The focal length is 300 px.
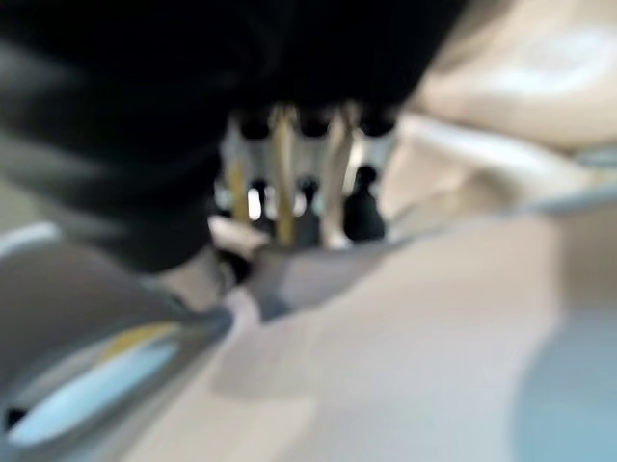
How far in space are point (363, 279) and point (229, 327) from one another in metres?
0.05

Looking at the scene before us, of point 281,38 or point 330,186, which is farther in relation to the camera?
point 330,186

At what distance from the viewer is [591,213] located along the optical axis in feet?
0.34

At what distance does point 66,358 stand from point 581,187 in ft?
0.95

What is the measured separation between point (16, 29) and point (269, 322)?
0.10m

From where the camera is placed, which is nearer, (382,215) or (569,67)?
(382,215)

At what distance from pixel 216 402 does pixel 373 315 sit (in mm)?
59

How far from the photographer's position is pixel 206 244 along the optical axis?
3.64 inches

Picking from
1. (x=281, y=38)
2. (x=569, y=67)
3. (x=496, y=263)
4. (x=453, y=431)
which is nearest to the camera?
(x=281, y=38)

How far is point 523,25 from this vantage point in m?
0.15

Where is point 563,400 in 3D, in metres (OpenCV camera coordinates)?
(0.069, 0.040, 0.078)

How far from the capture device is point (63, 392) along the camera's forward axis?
0.11 meters

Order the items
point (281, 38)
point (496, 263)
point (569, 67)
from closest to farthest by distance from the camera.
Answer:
point (281, 38), point (496, 263), point (569, 67)

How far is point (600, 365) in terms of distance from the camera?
0.264 ft

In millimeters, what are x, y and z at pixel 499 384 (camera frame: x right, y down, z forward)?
(57, 39, 84)

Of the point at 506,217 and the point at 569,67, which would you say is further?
the point at 569,67

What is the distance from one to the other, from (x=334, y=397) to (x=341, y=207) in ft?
0.21

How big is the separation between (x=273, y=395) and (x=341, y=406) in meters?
0.02

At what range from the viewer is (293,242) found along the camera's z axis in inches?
4.69

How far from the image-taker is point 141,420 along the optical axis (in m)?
0.10

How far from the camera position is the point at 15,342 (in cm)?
10.8

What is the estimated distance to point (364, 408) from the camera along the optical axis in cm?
8.7

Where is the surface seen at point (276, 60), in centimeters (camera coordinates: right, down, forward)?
(-0.4, -3.8, 6.3)
